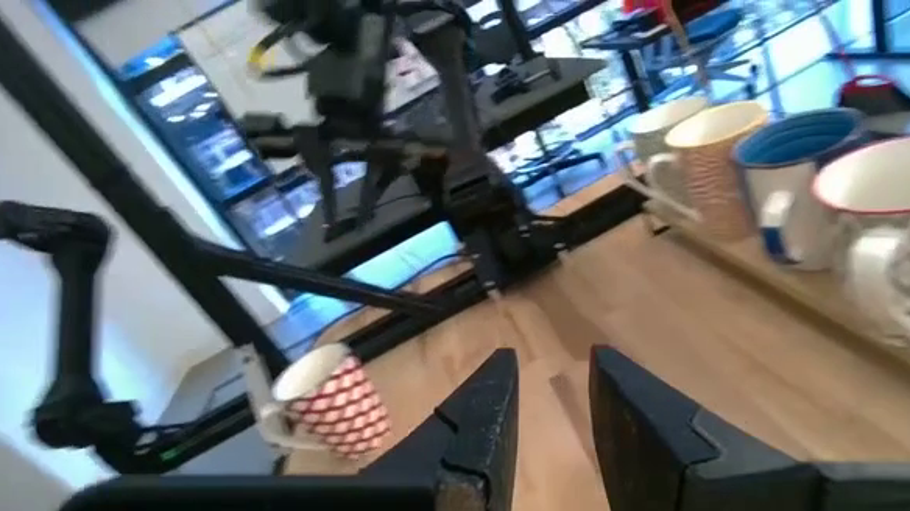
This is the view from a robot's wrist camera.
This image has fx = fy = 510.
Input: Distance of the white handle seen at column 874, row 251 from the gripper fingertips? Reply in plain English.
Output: The fingertips are 23.4 centimeters from the white handle seen at column 874, row 251.
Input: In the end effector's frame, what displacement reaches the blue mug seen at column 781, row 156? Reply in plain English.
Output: Head 19.5 centimeters right, 1.1 centimeters up and 28.8 centimeters forward.
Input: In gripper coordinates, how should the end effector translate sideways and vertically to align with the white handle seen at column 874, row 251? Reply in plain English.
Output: In the gripper's frame, pointing the fingers straight at the white handle seen at column 874, row 251 calls for a shift of 17.9 centimeters right and 2.0 centimeters down.
